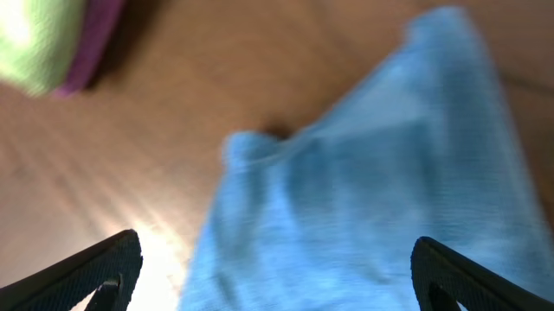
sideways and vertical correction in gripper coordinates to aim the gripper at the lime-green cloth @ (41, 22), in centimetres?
left: 13.3, up: 7.3

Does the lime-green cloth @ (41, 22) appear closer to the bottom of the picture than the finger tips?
no

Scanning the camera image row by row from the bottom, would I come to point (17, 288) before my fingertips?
yes

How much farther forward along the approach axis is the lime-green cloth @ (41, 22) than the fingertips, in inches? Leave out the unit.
4.0

